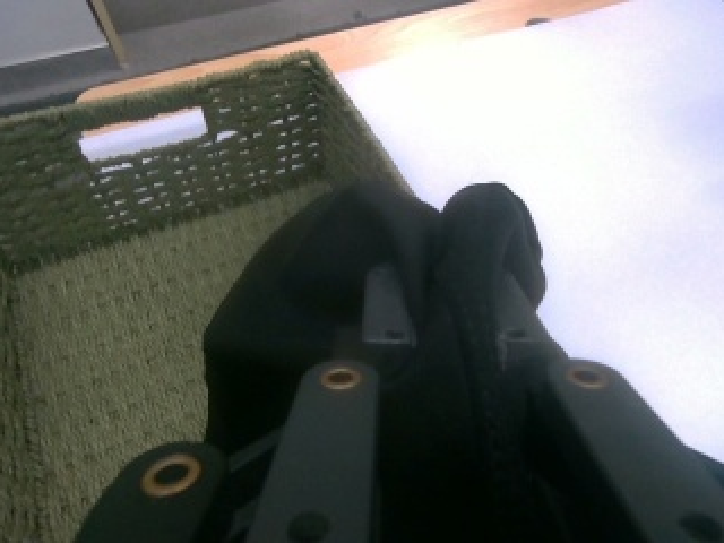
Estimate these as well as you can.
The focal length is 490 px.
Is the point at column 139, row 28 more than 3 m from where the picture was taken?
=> no
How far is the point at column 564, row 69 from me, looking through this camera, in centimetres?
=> 54.4 cm
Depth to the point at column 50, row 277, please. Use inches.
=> 14.5 in
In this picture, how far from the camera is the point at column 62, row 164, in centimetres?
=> 32.8 cm
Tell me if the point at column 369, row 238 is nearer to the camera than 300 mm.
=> yes
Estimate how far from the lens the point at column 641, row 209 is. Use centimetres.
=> 43.9 cm
